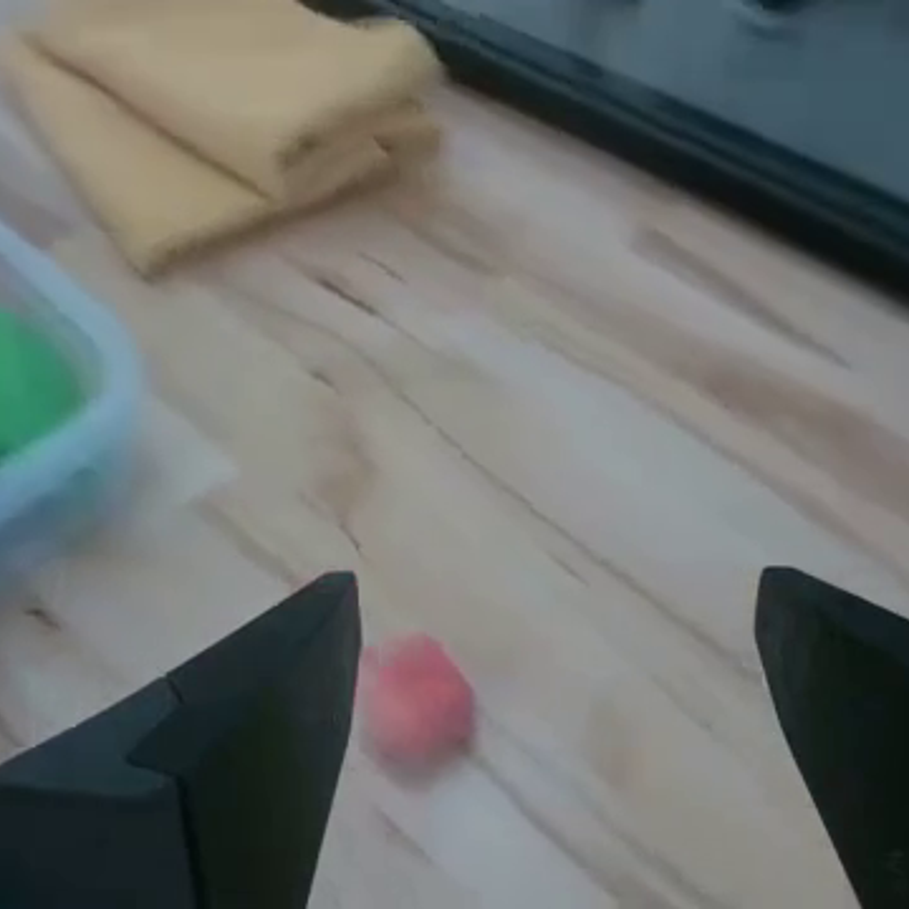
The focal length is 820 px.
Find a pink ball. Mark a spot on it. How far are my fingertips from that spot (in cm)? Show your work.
Where the fingertips would meet: pixel (563, 602), depth ≈ 10.9 cm
Pink ball: pixel (417, 700), depth ≈ 20.3 cm
Forward = object depth - fingertip depth = 20.3 - 10.9 = 9.4 cm
Right of the fingertips ≈ -2.7 cm
Down from the fingertips ≈ 4.0 cm
Total distance = √(forward² + right² + down²) = √(9.4² + (-2.7)² + 4.0²) = 10.6 cm
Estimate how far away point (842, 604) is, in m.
0.091
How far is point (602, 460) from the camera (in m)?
0.275
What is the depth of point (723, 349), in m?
0.307
